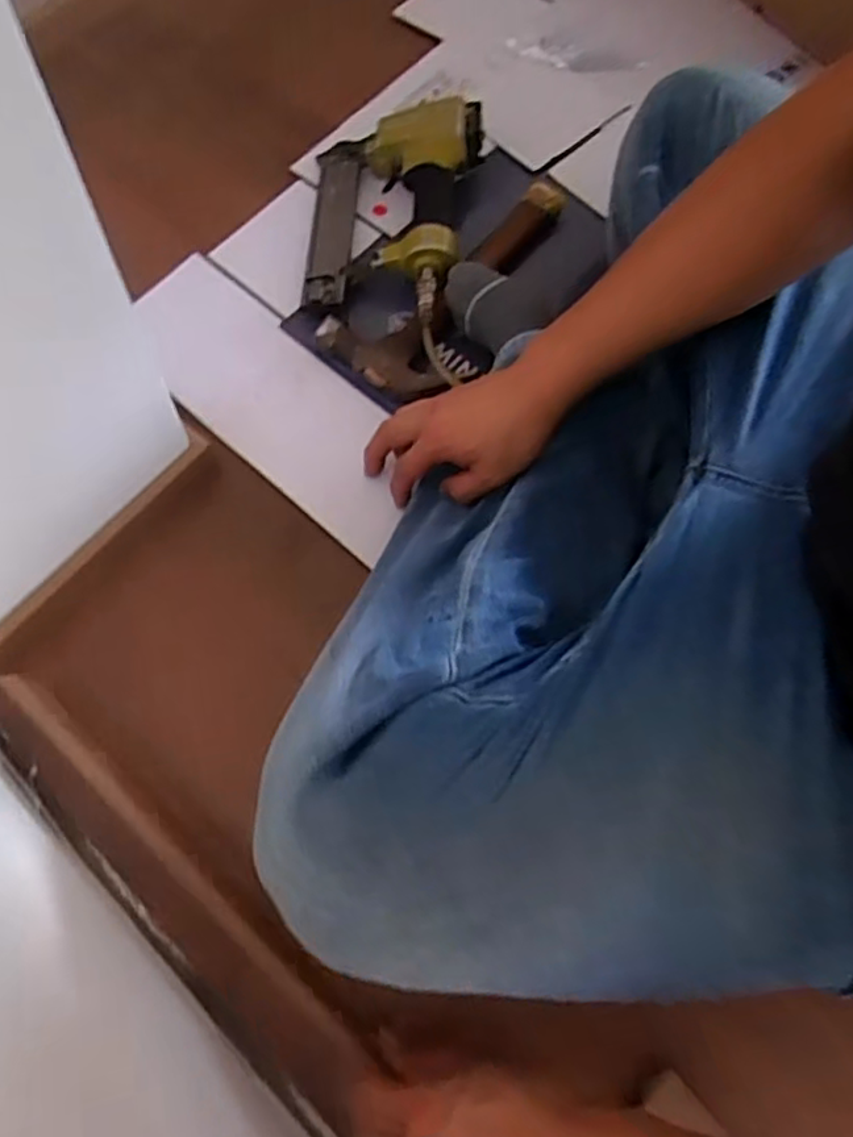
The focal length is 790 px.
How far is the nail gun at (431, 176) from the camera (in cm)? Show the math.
Edges: (477, 102), (302, 309)
Physical size: about 26.3 cm
Size in pixels = sqrt((477 - 302)^2 + (309 - 102)^2) = 271 px
Distance from the camera = focal length * physical size / size in pixels = 790 * 26.3 / 271 = 76.7 cm
